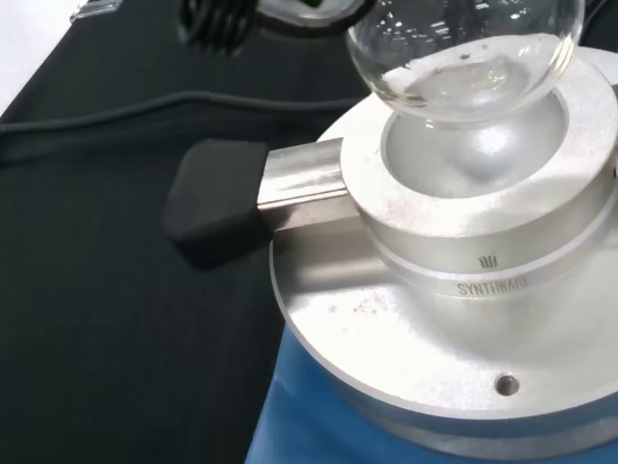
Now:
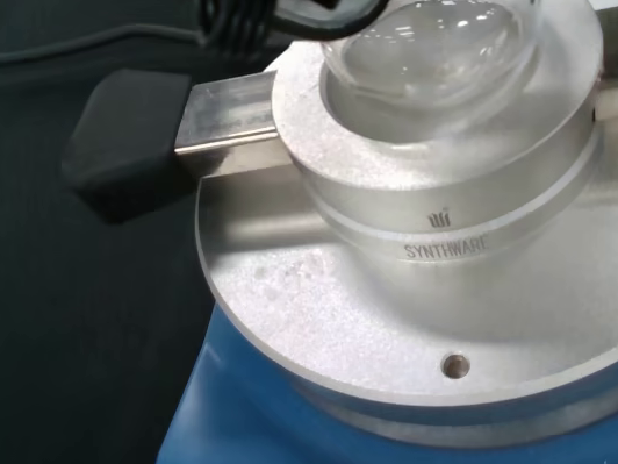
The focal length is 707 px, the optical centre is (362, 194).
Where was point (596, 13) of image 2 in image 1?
[612, 87]
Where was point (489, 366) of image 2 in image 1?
[536, 385]
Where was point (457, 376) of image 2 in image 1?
[508, 393]
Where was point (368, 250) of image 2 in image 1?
[425, 289]
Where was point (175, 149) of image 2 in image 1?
[258, 206]
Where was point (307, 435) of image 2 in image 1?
[372, 453]
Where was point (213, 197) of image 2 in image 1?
[285, 246]
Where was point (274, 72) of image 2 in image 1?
[341, 139]
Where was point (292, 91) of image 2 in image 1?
[357, 155]
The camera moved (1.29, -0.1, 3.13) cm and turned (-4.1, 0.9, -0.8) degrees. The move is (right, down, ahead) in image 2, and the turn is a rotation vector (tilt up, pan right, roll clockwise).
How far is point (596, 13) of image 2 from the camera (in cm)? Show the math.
Match in image 1: (612, 87)
Lens distortion: small
Without the rotation = (612, 87) rotated by (4.1, -0.9, 0.8) degrees = (605, 39)
Parallax in y = 39 - 13 = 26 px
Pixels from centre = 39 - 194 = -155 px
Depth = (focal length * move down - pixels from centre * move ahead) / parallax = (707 * (-0.1) - (-155) * 3.13) / 26 = (-70.7 - (-485.15)) / 26 = 414.45 / 26 = 15.9 cm
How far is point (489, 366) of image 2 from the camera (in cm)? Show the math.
Match in image 1: (536, 385)
Lens distortion: small
Without the rotation = (536, 385) rotated by (4.1, -0.9, 0.8) degrees = (519, 333)
Parallax in y = 333 - 366 = -33 px
Pixels from centre = 333 - 194 = 139 px
Depth = (focal length * move down - pixels from centre * move ahead) / parallax = (707 * (-0.1) - 139 * 3.13) / (-33) = (-70.7 - 435.07) / (-33) = -505.77 / (-33) = 15.3 cm
